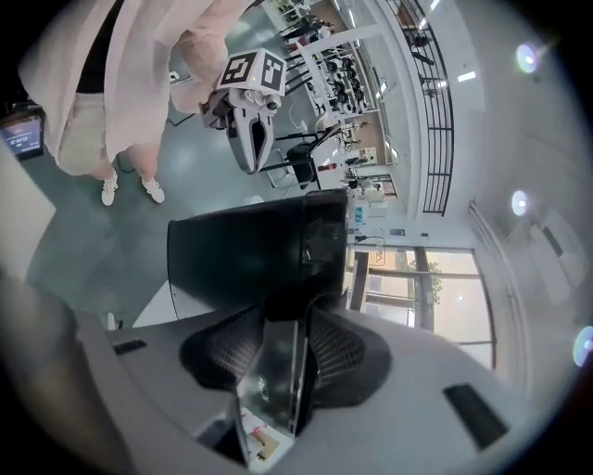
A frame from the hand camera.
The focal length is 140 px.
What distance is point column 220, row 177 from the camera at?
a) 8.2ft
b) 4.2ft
b
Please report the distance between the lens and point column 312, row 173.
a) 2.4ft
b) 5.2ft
b
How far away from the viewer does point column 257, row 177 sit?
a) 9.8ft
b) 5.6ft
b
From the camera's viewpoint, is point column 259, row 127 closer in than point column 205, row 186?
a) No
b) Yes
b
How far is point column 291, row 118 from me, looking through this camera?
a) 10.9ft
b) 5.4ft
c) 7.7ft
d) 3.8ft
c
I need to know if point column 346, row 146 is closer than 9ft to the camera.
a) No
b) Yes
a
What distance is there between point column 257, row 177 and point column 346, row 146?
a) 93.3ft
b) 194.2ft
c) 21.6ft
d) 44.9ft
c
